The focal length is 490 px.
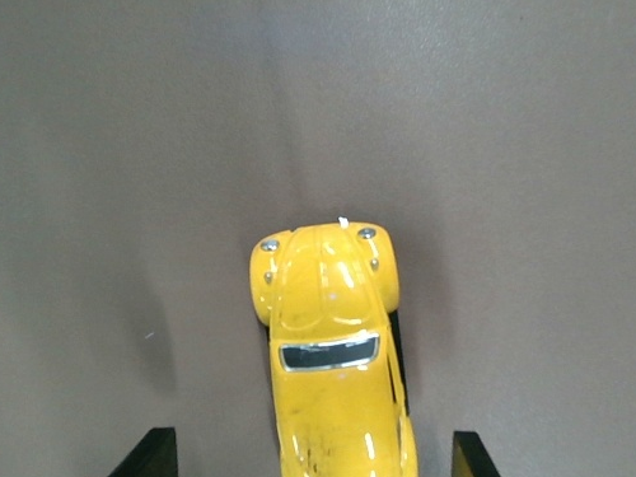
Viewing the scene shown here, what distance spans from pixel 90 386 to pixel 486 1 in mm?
194

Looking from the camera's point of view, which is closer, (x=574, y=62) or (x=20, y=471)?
(x=574, y=62)

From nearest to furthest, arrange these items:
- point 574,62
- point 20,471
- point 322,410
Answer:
1. point 322,410
2. point 574,62
3. point 20,471

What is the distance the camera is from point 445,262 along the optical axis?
0.563ft

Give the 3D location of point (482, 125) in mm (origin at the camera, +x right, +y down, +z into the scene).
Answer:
(57, -39, 168)

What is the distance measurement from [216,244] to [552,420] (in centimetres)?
13.8

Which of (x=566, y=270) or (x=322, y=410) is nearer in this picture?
(x=322, y=410)

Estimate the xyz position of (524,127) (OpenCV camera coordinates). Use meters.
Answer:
(0.071, -0.038, 0.167)

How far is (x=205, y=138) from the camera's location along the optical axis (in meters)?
0.17

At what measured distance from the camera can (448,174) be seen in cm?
17.0

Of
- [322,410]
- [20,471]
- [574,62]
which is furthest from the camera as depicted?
[20,471]

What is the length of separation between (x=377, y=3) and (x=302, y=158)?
0.06m

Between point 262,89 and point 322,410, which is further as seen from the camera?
point 262,89

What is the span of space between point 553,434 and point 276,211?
13.0 cm

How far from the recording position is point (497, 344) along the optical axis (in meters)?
0.17

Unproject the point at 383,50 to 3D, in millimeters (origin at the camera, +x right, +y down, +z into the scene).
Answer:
(22, -64, 169)

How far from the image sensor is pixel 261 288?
6.08 inches

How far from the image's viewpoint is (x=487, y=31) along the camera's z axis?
0.17 m

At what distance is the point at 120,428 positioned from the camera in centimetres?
18.2

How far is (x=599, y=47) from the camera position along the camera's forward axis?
0.538ft

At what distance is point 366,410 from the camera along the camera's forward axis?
0.14m

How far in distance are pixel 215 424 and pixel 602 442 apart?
5.63 inches

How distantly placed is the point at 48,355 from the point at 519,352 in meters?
0.17
